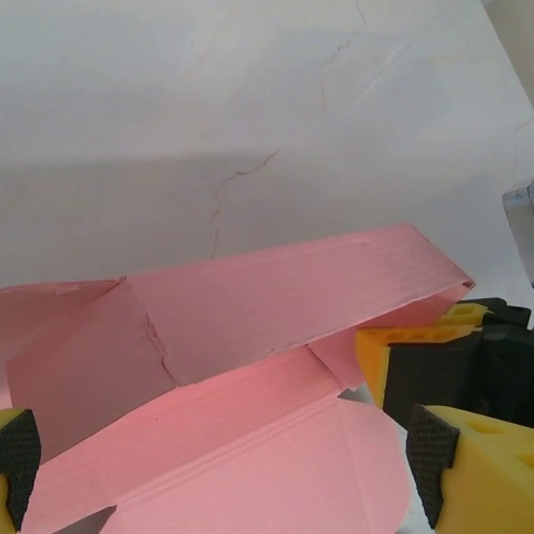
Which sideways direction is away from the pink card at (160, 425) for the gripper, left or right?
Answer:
Right.
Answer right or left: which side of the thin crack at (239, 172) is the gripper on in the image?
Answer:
Left.
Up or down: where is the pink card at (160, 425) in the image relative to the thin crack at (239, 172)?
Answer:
Down.
